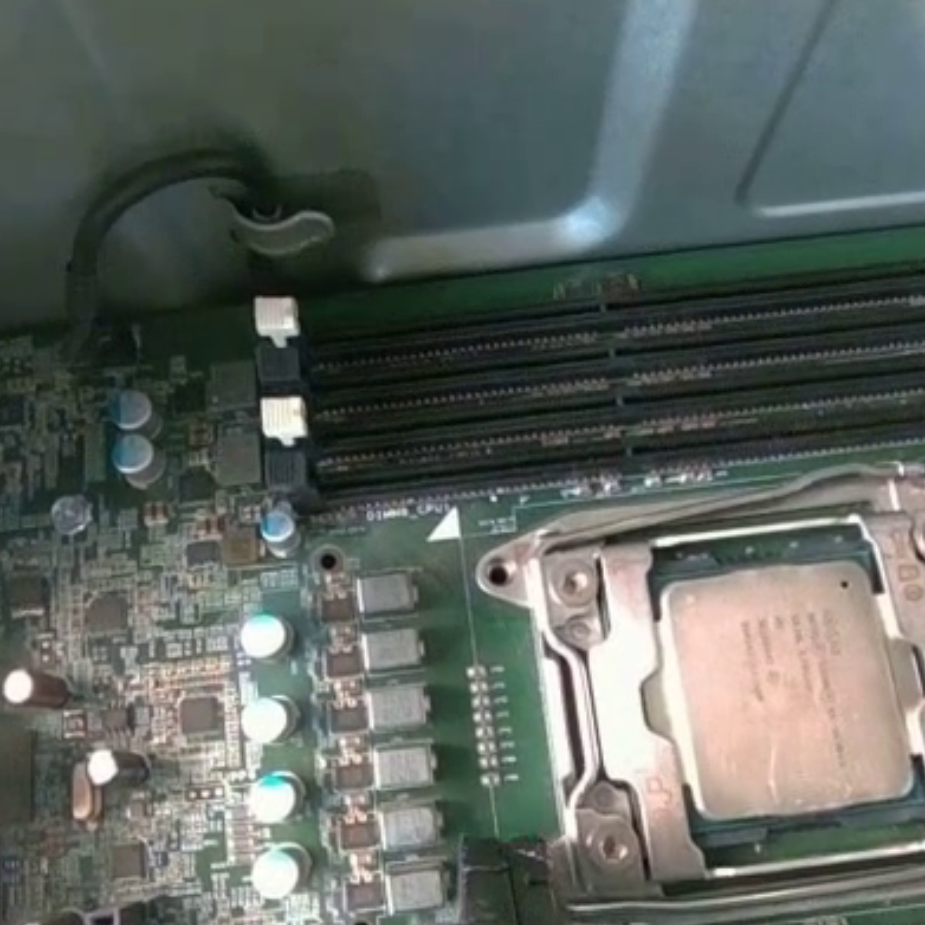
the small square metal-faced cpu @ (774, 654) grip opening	4.0 cm
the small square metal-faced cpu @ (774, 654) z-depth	16.5 cm
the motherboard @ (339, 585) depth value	17.8 cm
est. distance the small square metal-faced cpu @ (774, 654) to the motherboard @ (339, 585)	8.0 cm
